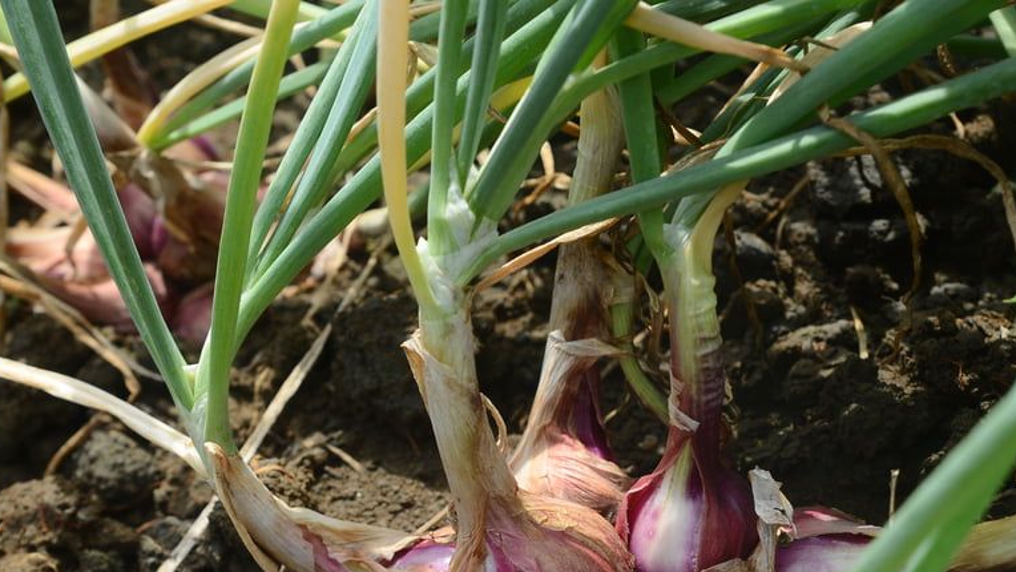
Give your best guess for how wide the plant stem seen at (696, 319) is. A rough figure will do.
8 mm
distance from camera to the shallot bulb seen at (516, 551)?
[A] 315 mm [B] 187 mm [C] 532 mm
A
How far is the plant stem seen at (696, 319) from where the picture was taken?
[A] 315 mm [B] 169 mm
A
